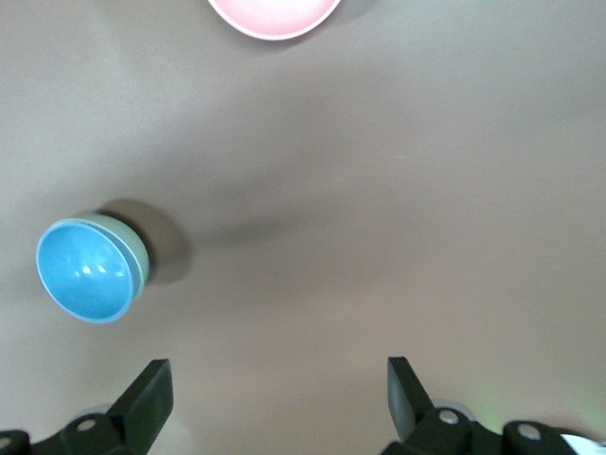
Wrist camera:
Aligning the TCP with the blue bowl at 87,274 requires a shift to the left.
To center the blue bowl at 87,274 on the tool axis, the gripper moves 288 millimeters left and 42 millimeters down.
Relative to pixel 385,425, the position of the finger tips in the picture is higher.
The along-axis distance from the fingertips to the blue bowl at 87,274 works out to 340 millimeters.
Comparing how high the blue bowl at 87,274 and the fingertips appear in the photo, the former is higher.
